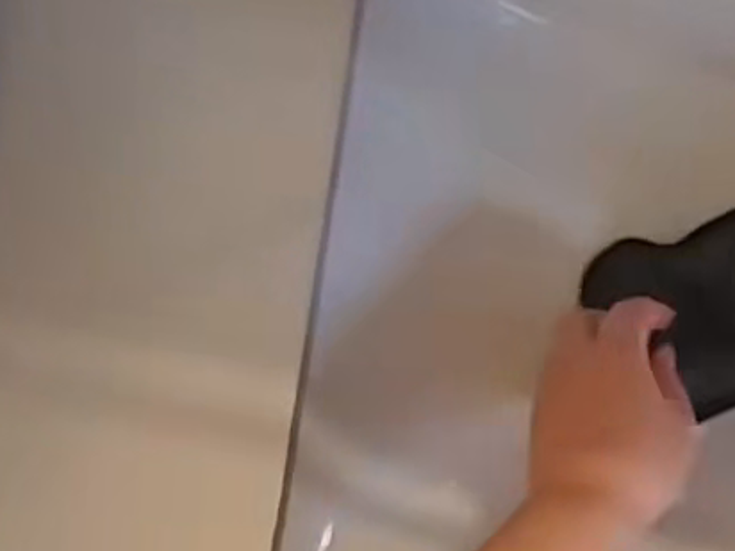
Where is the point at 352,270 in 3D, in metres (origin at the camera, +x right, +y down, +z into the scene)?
(-0.005, -0.002, 0.512)

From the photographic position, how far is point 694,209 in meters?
0.57

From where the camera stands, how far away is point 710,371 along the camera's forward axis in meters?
0.54

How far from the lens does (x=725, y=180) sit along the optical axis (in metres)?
0.57

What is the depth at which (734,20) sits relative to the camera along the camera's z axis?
0.55 metres

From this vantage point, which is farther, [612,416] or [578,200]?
[578,200]

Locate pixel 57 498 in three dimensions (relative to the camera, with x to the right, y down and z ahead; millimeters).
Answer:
(-140, 104, 519)

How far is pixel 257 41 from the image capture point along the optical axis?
481mm

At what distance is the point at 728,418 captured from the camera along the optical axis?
0.55 meters

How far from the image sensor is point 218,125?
1.629 ft

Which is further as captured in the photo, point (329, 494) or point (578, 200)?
point (578, 200)

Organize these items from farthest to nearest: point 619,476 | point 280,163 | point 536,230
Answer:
point 536,230 → point 280,163 → point 619,476

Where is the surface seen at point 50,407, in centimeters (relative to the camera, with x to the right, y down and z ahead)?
(-14.1, 6.1, 51.5)

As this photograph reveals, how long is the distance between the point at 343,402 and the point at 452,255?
0.09 m

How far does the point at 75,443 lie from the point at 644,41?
346mm

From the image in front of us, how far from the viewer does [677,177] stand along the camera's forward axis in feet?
1.86

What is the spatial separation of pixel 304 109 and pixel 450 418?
170 millimetres

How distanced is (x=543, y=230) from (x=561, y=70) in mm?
83

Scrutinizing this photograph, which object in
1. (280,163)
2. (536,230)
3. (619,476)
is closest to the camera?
(619,476)

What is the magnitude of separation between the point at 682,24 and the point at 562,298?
0.16 meters

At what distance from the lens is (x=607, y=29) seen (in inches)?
21.53

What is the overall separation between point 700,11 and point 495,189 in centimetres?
14.6

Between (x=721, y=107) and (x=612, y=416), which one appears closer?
(x=612, y=416)
